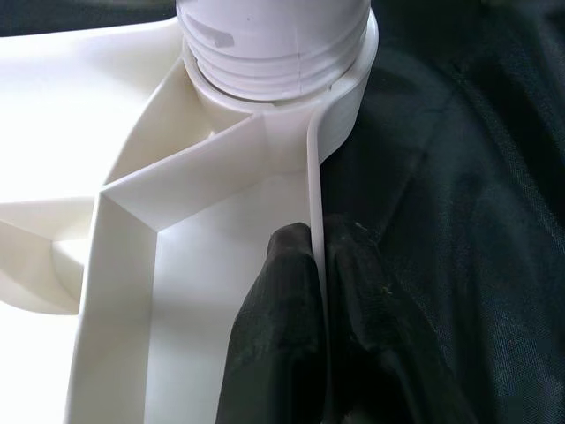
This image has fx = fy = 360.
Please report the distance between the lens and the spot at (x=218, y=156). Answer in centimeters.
~12cm
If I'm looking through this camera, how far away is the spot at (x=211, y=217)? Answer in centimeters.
~14cm
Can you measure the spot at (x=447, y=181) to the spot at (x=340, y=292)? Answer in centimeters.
~9cm
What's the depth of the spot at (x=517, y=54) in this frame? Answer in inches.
~6in
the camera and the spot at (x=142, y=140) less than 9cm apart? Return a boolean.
false
